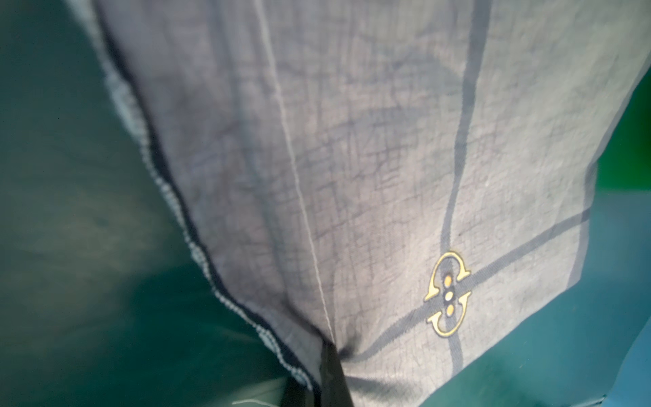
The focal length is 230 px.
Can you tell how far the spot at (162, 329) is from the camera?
Approximately 68 mm.
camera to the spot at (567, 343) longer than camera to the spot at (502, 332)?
Yep.
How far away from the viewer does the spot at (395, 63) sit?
Approximately 60 mm.
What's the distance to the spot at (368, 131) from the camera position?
Approximately 64 mm.
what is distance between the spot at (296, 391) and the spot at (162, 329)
Approximately 45 mm.
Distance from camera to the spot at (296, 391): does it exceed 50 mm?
Yep.
